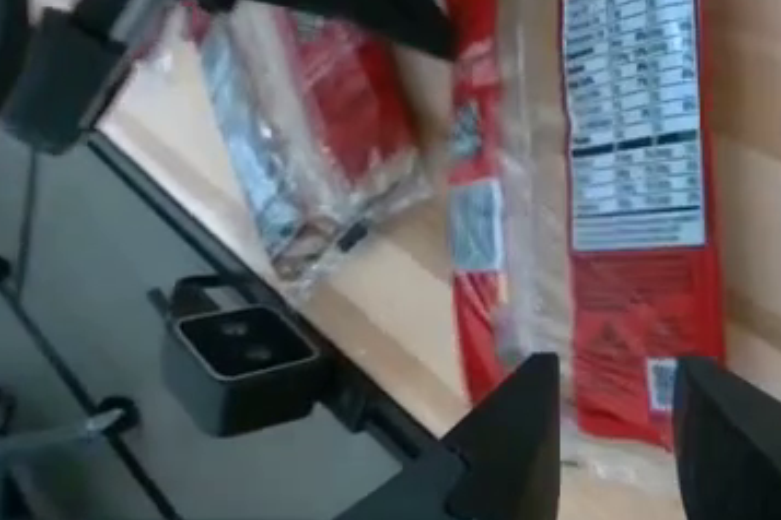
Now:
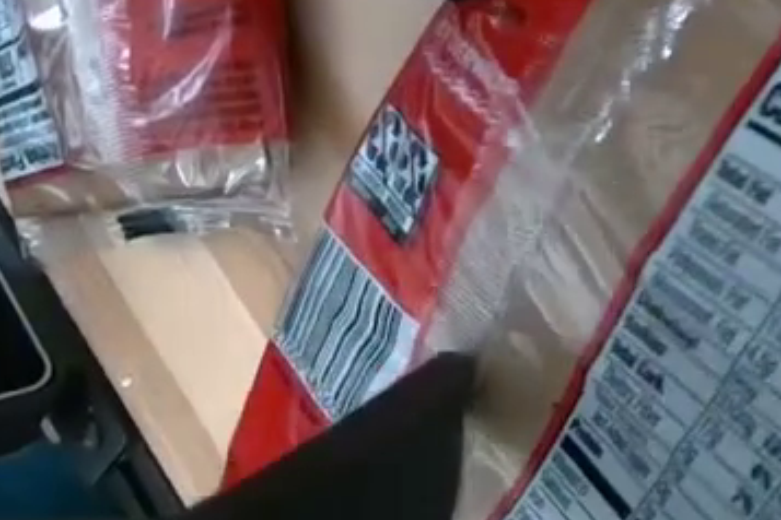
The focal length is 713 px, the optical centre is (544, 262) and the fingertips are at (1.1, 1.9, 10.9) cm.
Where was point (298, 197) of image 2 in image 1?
[433, 179]
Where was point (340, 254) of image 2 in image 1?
[459, 193]
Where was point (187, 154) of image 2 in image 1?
[367, 178]
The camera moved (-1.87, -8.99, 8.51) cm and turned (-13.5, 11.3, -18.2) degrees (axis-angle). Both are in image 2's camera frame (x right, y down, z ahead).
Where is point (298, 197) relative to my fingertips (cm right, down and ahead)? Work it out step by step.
Same point in image 1: (433, 179)
Lens distortion: small
Corrected for the turn = (433, 179) rotated by (13.5, -11.3, 18.2) degrees = (336, -65)
Parallax in y = -65 - 197 = -262 px
Pixels from centre = -65 - 262 = -327 px
Depth = (focal length * move down - pixels from centre * move ahead) / parallax = (713 * (-8.99) - (-327) * 8.51) / (-262) = (-6409.87 - (-2782.77)) / (-262) = -3627.1 / (-262) = 13.8 cm
Right of the camera = (x - centre x) * depth / focal length = (298 - 544) * 13.8 / 713 = -4.8 cm
Down from the camera = (y - centre y) * depth / focal length = (197 - 262) * 13.8 / 713 = -1.3 cm
Offset = (right, down, depth) - fingertips = (-4.8, -1.3, 13.8) - (1.1, 1.9, 10.9) = (-5.9, -3.2, 2.9) cm
Between the fingers? no
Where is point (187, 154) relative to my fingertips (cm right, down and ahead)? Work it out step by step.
Same point in image 1: (367, 178)
Lens distortion: small
Corrected for the turn = (367, 178) rotated by (13.5, -11.3, 18.2) degrees = (261, -96)
Parallax in y = -96 - 154 = -250 px
Pixels from centre = -96 - 262 = -358 px
Depth = (focal length * move down - pixels from centre * move ahead) / parallax = (713 * (-8.99) - (-358) * 8.51) / (-250) = (-6409.87 - (-3046.58)) / (-250) = -3363.29 / (-250) = 13.5 cm
Right of the camera = (x - centre x) * depth / focal length = (187 - 544) * 13.5 / 713 = -6.8 cm
Down from the camera = (y - centre y) * depth / focal length = (154 - 262) * 13.5 / 713 = -2.0 cm
Offset = (right, down, depth) - fingertips = (-6.8, -2.0, 13.5) - (1.1, 1.9, 10.9) = (-7.9, -3.9, 2.6) cm
Between the fingers? no
